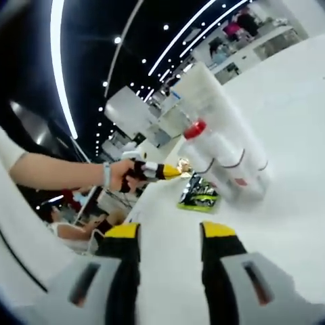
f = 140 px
Question: How far does the pale blue wristband at 107,175 lie from the point of view of this shot?
Answer: 358 millimetres, roughly.

Question: What's the depth of the spot at pixel 85,156 in this frame?
Answer: Close to 605 millimetres.

Question: What is the distance between the camera and the spot at pixel 141,204?
Answer: Approximately 526 millimetres.

